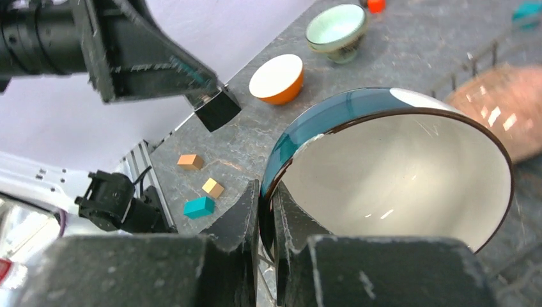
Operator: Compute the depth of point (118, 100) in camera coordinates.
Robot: Approximately 21.0 centimetres.
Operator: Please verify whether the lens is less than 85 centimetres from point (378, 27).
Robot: yep
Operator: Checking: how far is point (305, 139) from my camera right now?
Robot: Looks like 11.4 centimetres.
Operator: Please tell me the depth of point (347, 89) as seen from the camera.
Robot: 50.9 centimetres from the camera.
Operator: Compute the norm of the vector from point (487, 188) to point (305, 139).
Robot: roughly 9.6 centimetres
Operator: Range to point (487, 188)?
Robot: It's about 13.3 centimetres away.
